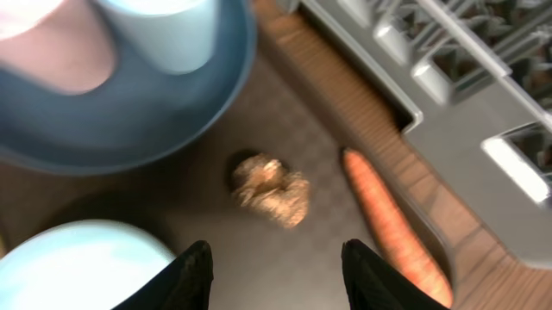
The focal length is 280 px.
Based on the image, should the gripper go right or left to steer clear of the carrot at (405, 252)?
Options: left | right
left

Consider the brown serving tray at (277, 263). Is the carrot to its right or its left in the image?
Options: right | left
right

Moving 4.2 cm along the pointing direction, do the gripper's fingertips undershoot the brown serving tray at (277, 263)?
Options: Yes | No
Yes

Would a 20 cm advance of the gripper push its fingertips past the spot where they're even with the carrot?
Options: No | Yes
Yes

